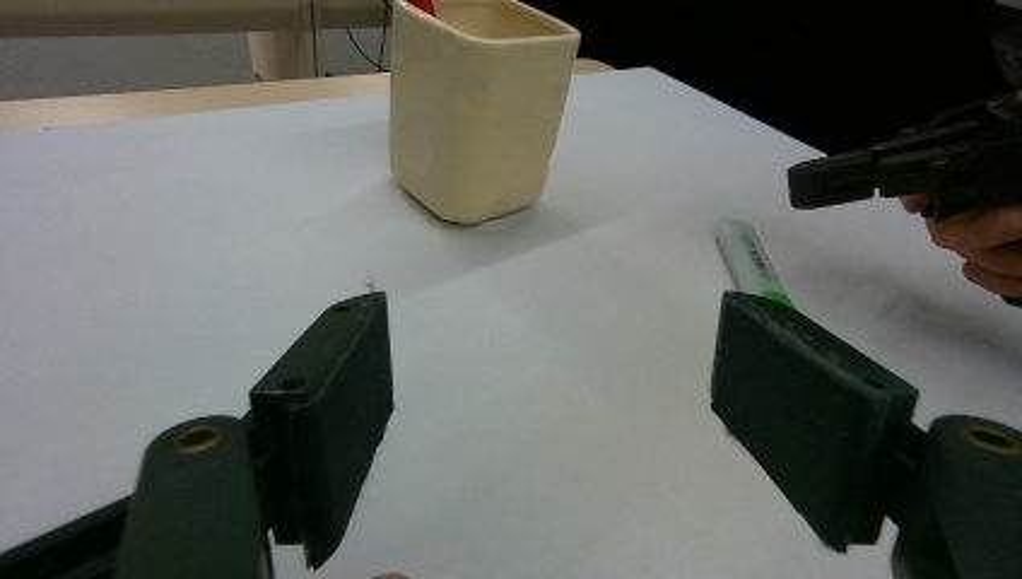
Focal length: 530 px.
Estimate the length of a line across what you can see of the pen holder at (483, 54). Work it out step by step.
Physical size: about 9.9 cm
Edge pixels: (391, 112), (562, 112)
Size in pixels = 562 - 391 = 171 px
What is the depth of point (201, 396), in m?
0.206
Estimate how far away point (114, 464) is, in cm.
18.0
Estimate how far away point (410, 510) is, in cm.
18.6
